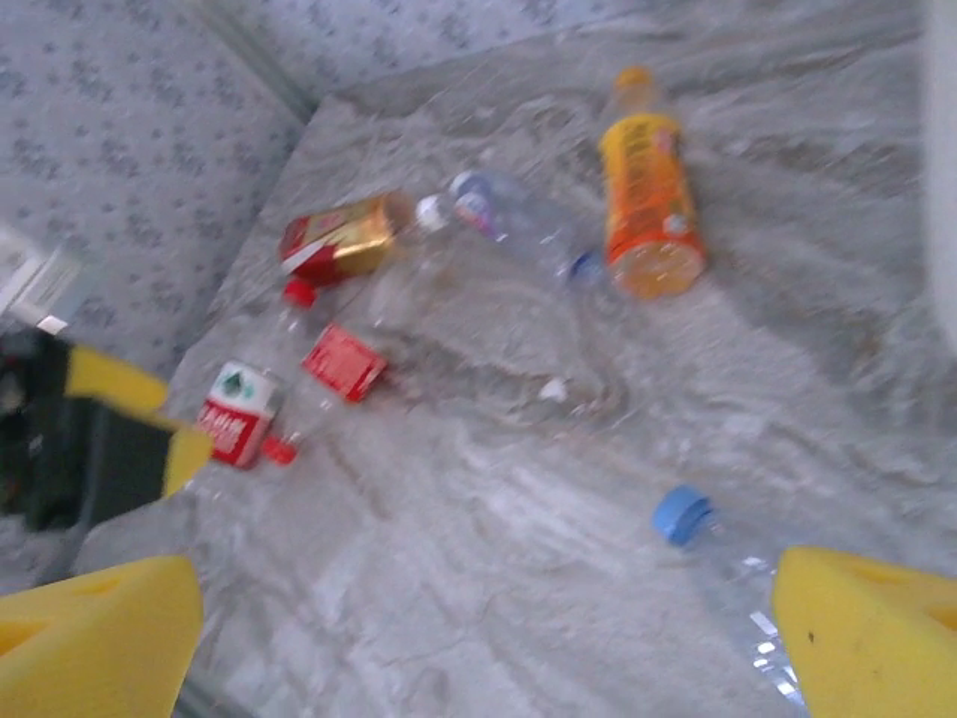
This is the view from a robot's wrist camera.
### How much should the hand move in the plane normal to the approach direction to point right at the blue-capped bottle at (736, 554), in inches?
right 5.6 inches / down 6.4 inches

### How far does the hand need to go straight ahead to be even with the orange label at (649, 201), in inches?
approximately 12.8 inches

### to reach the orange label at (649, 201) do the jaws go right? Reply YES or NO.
YES

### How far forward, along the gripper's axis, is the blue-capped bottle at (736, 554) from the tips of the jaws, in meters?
approximately 0.176 meters

